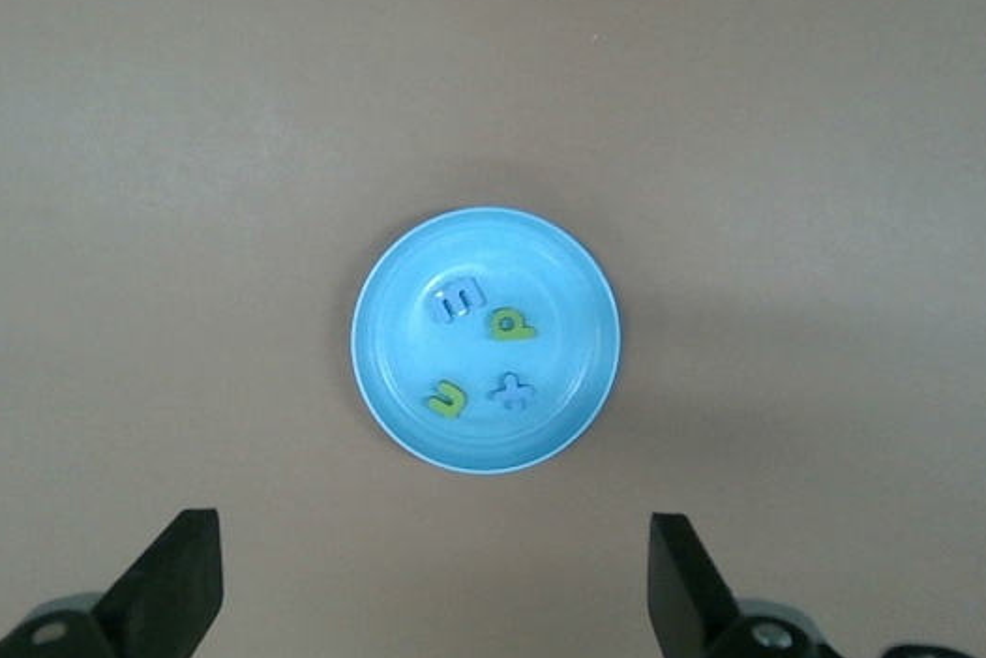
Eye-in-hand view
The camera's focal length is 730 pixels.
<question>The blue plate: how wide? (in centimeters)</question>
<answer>Just about 20 cm.</answer>
